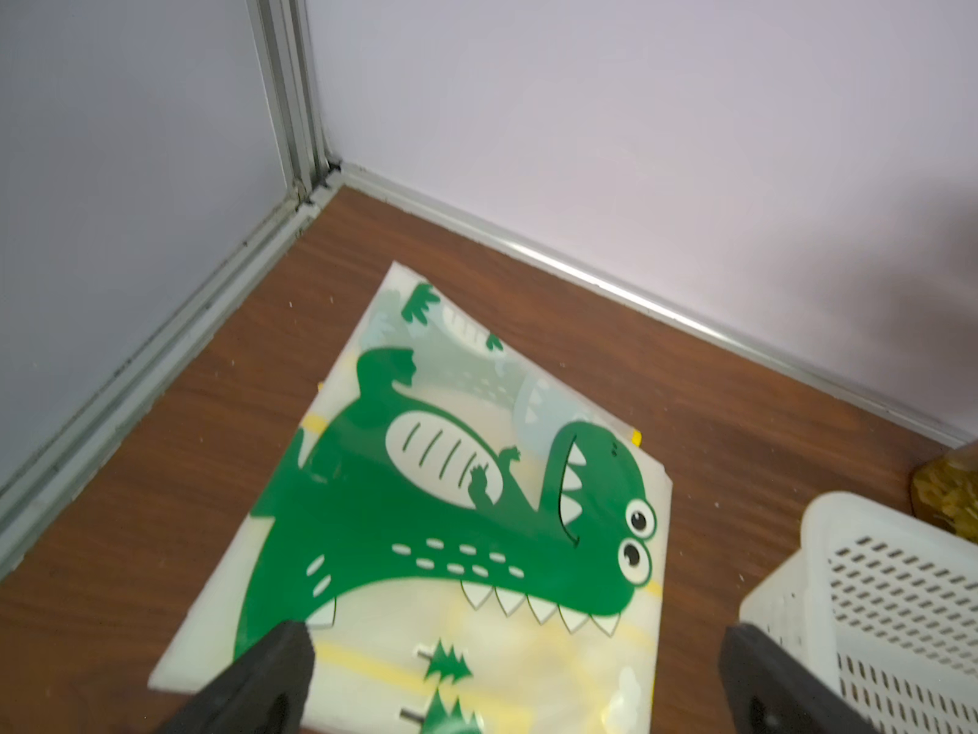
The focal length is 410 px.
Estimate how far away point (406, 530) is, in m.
0.206
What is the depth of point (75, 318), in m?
0.250
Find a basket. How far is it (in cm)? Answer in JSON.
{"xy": [956, 643], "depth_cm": 27.3}
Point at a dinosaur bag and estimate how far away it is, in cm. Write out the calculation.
Pixel: (455, 528)
Edge pixels: (273, 474), (651, 696)
Size in pixels = sqrt((651 - 273)^2 + (696 - 474)^2) = 438 px
True size ≈ 22.8 cm
Distance = focal length * true size / size in pixels = 410 * 22.8 / 438 = 21.3 cm
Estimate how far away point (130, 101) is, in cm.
24.0
